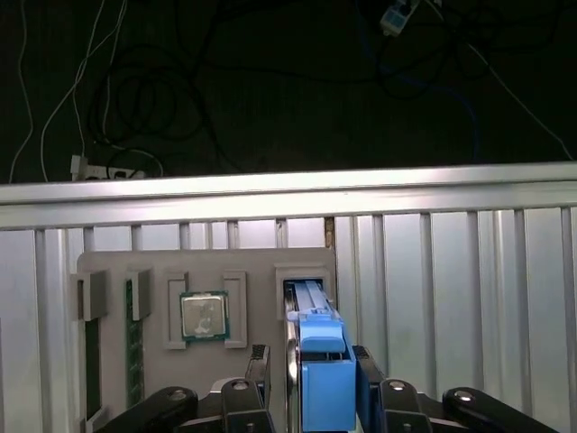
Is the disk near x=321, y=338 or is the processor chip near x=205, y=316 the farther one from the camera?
The processor chip
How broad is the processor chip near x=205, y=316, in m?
0.035m
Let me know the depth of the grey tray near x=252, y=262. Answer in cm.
28.5cm
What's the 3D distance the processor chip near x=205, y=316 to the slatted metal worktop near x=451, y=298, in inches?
7.9in
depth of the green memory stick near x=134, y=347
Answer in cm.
26.8cm
